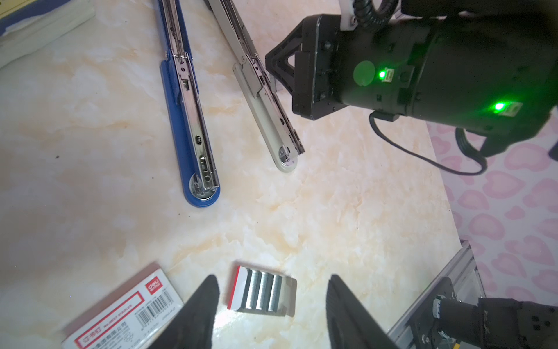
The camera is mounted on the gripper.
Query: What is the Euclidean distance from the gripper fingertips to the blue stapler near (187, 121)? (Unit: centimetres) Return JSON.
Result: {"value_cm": 16.5}
